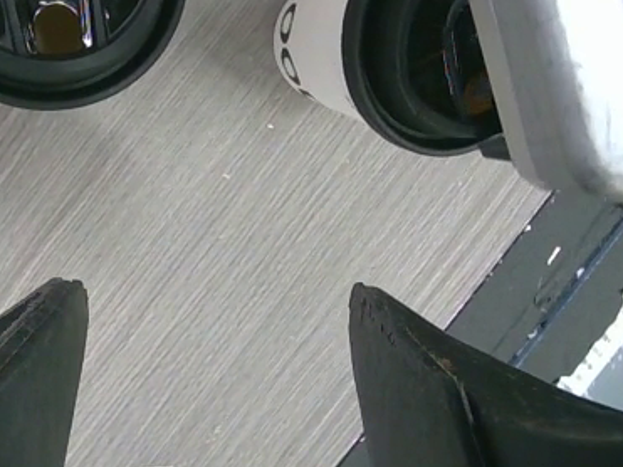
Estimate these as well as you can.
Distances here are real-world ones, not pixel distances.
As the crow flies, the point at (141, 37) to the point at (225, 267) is 17.3 centimetres.
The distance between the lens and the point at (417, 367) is 10.1 centimetres.
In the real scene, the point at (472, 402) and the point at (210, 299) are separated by 28.0 centimetres, point to point.
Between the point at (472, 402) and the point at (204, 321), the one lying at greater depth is the point at (204, 321).
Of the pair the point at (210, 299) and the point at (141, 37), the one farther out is the point at (210, 299).
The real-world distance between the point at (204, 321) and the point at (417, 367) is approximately 26.6 centimetres.
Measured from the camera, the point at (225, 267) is 35.2 centimetres away.
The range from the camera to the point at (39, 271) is 31.2 centimetres.
